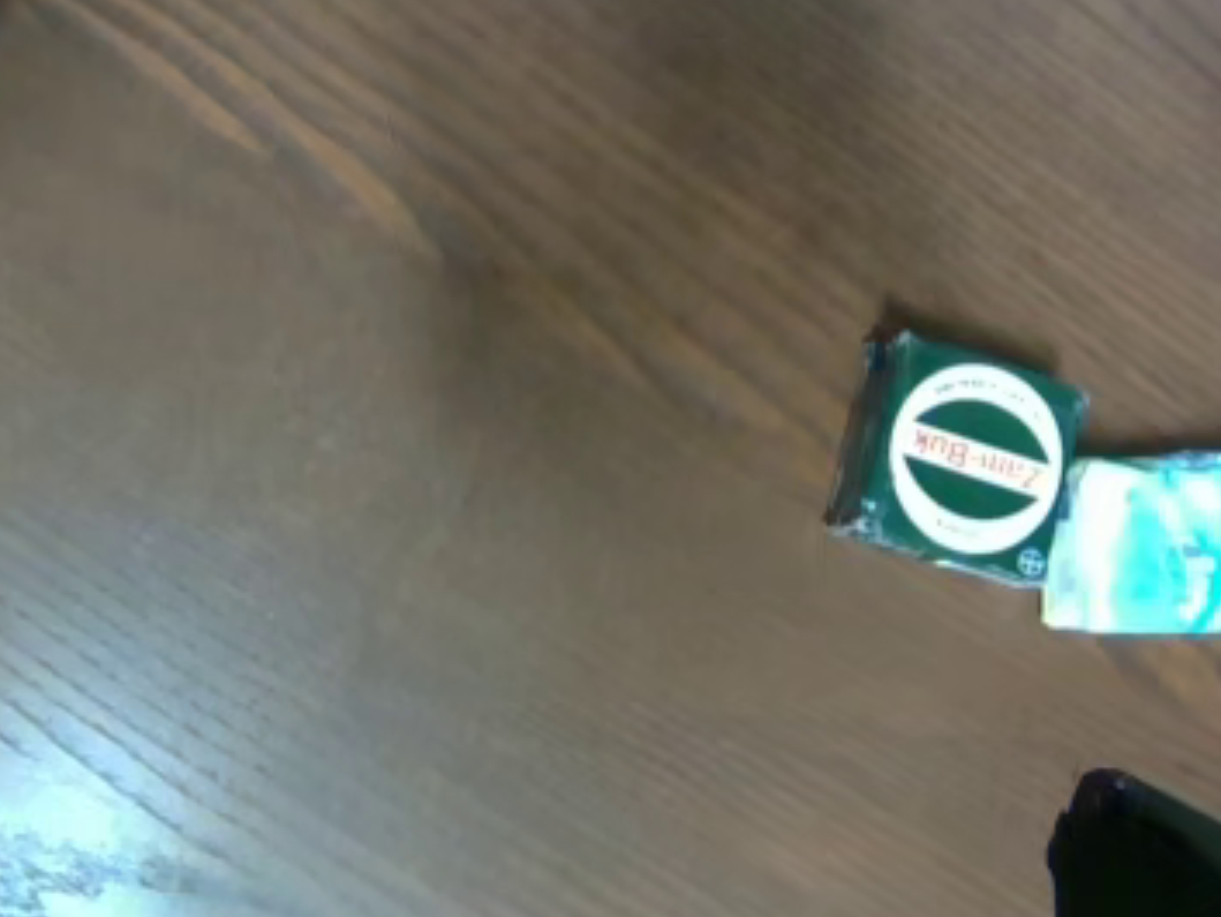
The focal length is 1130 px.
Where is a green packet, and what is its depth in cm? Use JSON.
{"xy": [959, 441], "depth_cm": 33.1}
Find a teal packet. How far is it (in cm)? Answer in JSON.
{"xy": [1174, 555], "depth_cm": 33.3}
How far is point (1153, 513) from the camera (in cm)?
33.5
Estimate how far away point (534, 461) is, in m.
0.340
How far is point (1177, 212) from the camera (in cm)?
37.9
